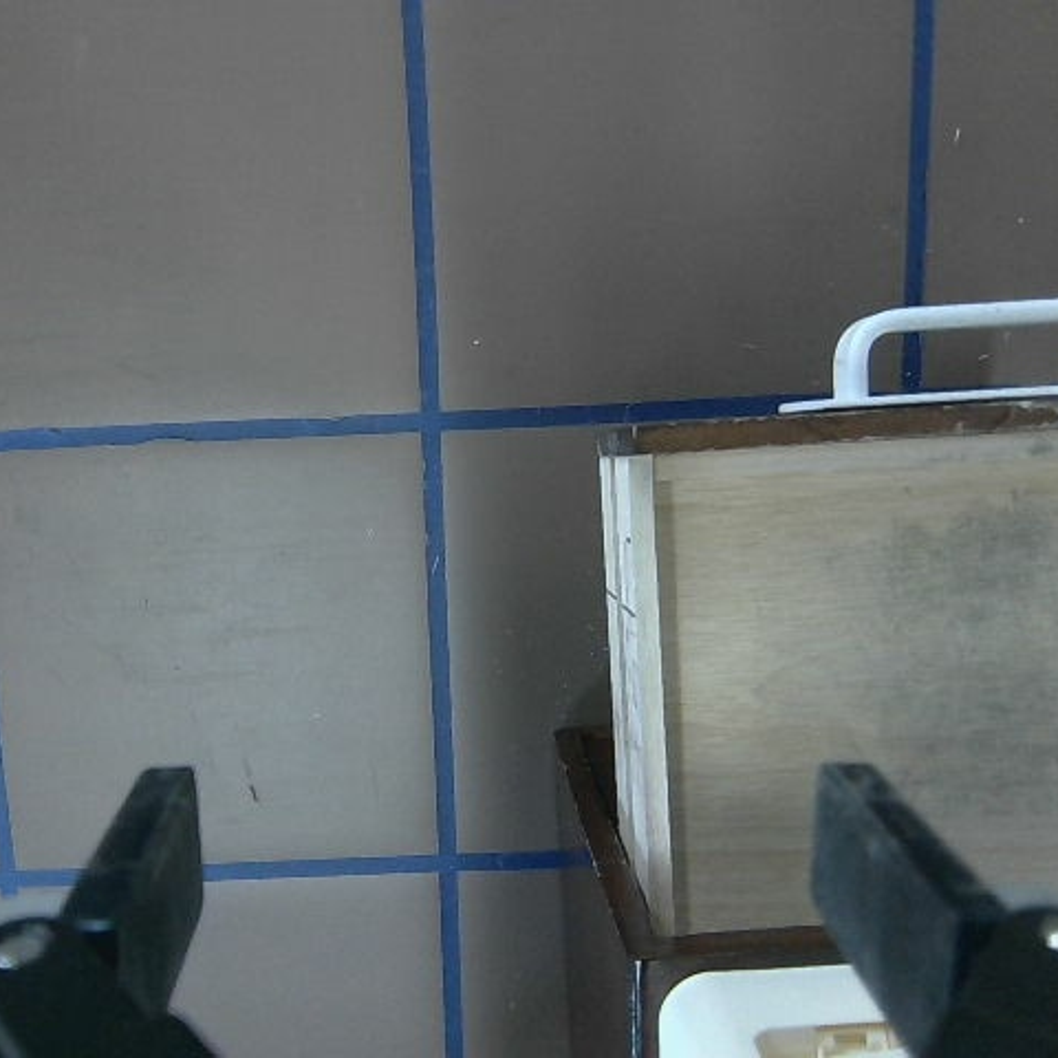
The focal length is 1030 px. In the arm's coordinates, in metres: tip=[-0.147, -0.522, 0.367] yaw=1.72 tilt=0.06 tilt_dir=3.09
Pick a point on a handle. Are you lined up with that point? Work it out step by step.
Handle: at (1054, 309)
Going straight down, the gripper lands at: (463, 494)
Gap right in the image ≈ 0.204 m
Gap up in the image ≈ 0.080 m
Image right, in the arm's axes = (cos(yaw), sin(yaw)) = (cos(1.72), sin(1.72)) = (-0.149, 0.989)
Image up, in the arm's axes = (-sin(yaw), cos(yaw)) = (-0.989, -0.149)
Move = gap right × image right + gap up × image up = 0.204 × (-0.149, 0.989) + 0.080 × (-0.989, -0.149) = (-0.110, 0.190) m
Target = tip + move = (-0.147, -0.522) + (-0.110, 0.190) = (-0.257, -0.332) m
Distance to move = √((-0.110)² + 0.190²) = 0.220 m
Lined up (within 0.02 m)? 0.220 ≥ 0.02, so no
